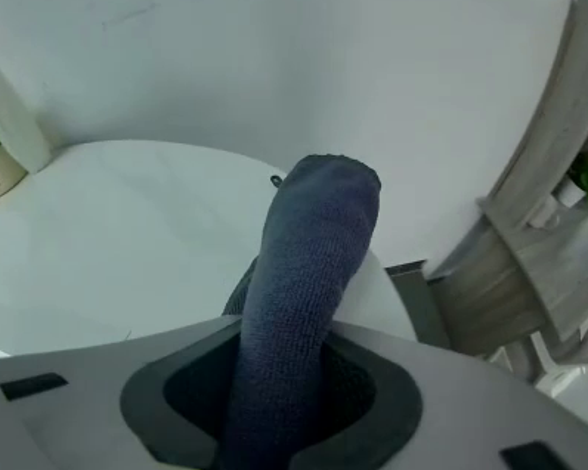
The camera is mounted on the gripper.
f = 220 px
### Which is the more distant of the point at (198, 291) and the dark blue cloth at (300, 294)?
Comparing how far the point at (198, 291) and the dark blue cloth at (300, 294) are from the camera, the farther is the point at (198, 291).

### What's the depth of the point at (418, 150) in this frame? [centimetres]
The estimated depth of the point at (418, 150) from the camera is 41 centimetres.

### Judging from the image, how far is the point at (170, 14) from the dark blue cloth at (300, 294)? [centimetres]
The distance from the point at (170, 14) to the dark blue cloth at (300, 294) is 35 centimetres.

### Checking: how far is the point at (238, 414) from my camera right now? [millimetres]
The camera is separated from the point at (238, 414) by 78 millimetres.

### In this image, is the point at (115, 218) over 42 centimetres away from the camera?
No

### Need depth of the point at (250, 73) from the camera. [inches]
In camera coordinates, the point at (250, 73) has a depth of 10 inches.

